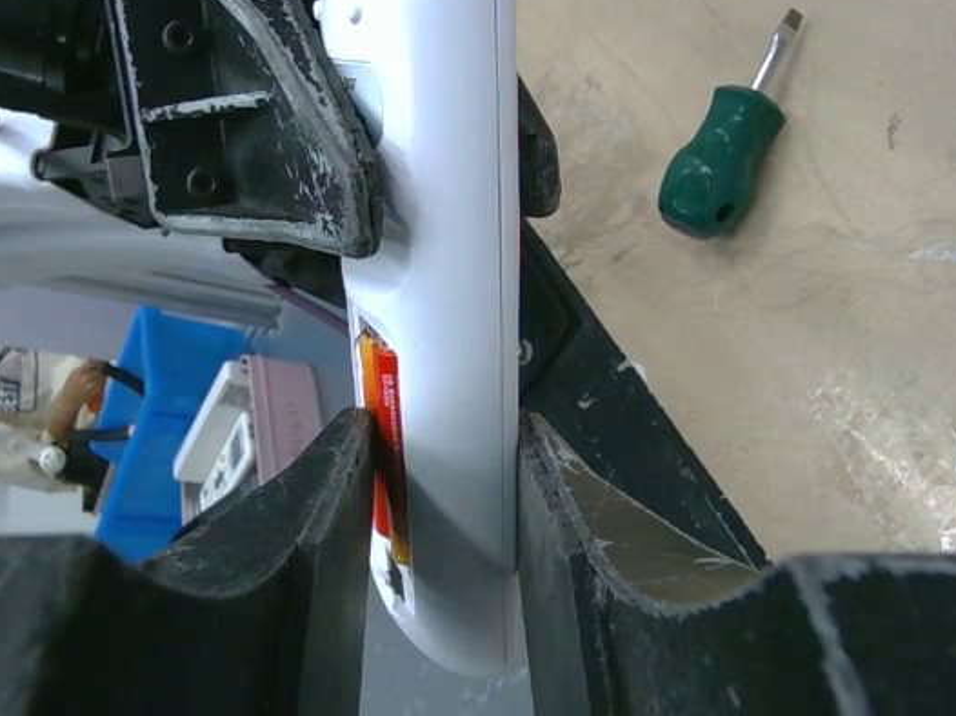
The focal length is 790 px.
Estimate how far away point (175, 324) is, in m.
0.78
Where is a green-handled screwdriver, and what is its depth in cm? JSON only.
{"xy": [713, 169], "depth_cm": 30.5}
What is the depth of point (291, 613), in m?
0.06
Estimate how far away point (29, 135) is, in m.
0.32
